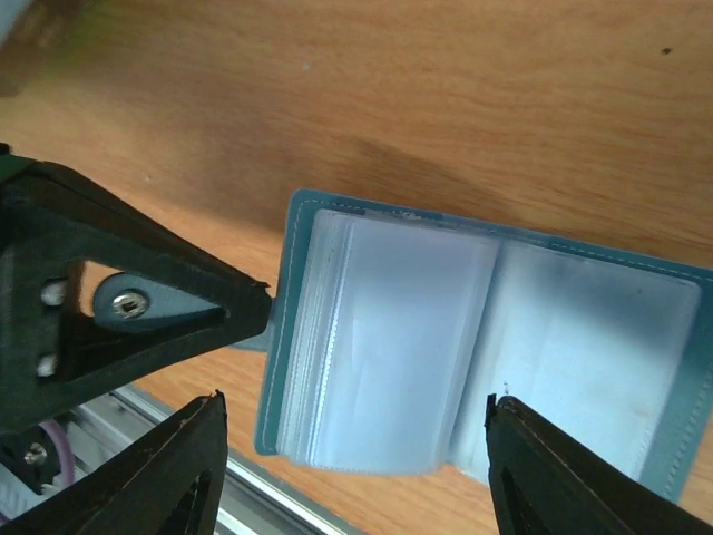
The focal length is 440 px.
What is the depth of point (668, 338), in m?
0.14
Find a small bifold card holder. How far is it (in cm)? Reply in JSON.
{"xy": [412, 314], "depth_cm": 15.3}
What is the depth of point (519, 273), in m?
0.16
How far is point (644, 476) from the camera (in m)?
0.14
